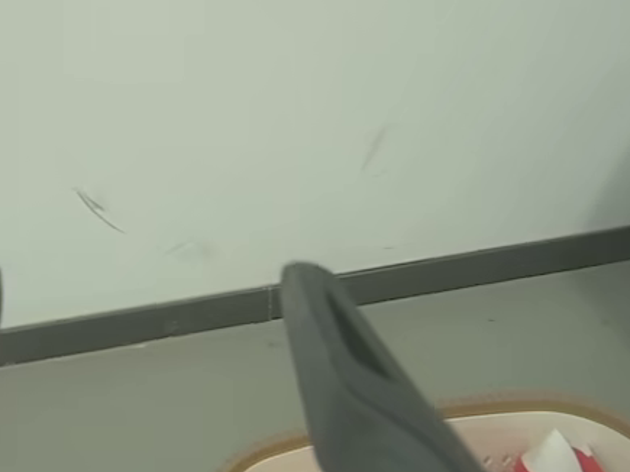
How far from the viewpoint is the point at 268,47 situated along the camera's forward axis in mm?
568

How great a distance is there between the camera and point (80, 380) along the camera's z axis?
2.212ft

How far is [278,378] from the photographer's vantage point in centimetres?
69.1

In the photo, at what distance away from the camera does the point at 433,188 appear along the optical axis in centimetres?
71.7

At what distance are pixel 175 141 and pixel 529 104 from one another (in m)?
0.32

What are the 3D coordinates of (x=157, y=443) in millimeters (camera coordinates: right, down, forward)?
(-139, 184, 626)

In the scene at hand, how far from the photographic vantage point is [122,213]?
63.3cm

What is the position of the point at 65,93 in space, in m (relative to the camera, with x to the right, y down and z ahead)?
(-0.198, -0.115, 0.540)

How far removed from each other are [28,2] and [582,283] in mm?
621

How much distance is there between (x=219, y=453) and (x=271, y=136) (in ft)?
0.91

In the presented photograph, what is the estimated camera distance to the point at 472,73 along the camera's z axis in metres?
0.64

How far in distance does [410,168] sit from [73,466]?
0.41 meters

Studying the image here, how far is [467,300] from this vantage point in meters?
0.79

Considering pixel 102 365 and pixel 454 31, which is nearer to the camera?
pixel 454 31

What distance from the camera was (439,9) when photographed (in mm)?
590

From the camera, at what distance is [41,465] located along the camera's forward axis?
0.60 metres

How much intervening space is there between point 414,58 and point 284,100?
112mm

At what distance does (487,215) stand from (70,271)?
1.364 ft

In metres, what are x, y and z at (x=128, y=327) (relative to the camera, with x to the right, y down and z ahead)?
(-0.189, 0.095, 0.714)

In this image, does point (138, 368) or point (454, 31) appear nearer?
point (454, 31)
